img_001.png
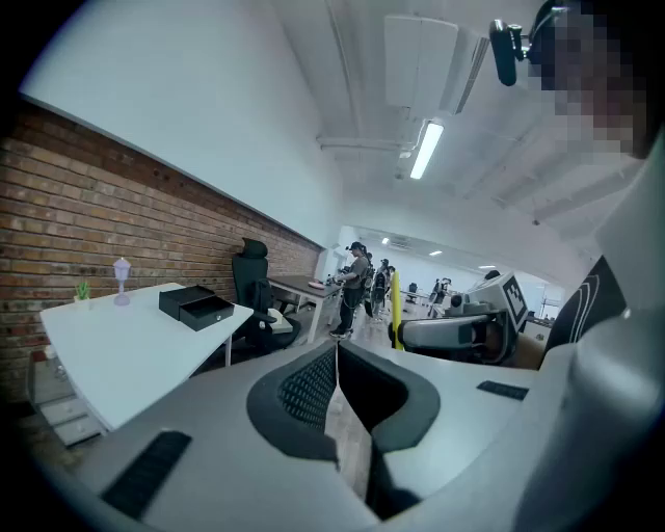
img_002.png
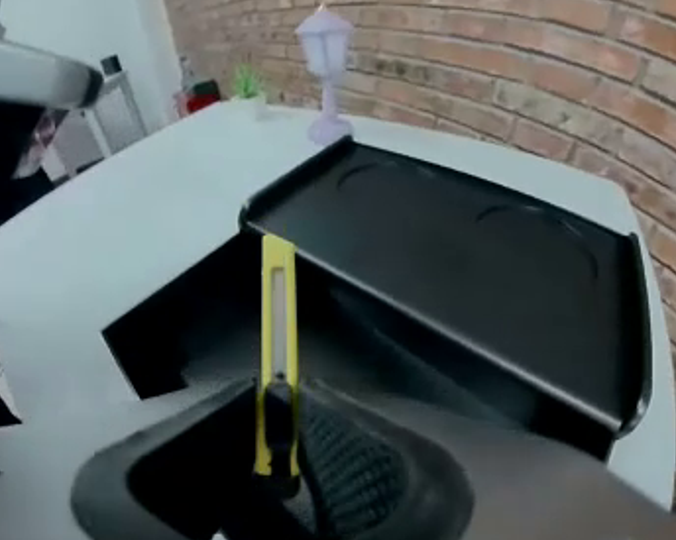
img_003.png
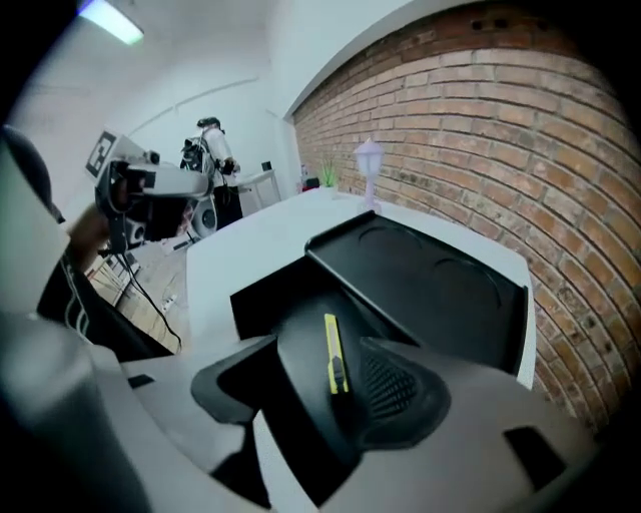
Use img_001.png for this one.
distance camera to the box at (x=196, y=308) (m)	0.6
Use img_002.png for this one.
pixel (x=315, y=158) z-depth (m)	0.2
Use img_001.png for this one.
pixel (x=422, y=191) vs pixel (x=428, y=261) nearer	pixel (x=422, y=191)
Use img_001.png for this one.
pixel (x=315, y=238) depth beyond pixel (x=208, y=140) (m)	2.1
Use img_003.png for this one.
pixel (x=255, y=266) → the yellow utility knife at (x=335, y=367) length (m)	0.2
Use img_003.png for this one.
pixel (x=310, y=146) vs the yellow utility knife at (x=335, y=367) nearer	yellow utility knife at (x=335, y=367)
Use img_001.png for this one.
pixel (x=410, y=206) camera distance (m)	3.2
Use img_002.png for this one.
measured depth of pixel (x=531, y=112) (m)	0.5
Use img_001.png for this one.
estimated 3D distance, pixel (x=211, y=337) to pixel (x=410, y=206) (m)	3.8
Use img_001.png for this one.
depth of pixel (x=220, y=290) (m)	1.2
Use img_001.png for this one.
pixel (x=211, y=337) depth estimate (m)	0.4
